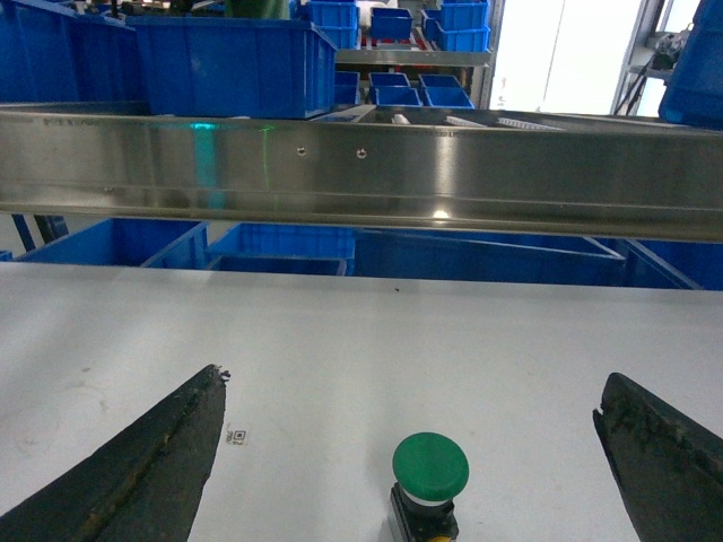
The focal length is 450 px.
the green button z distance from camera - 0.220 meters.
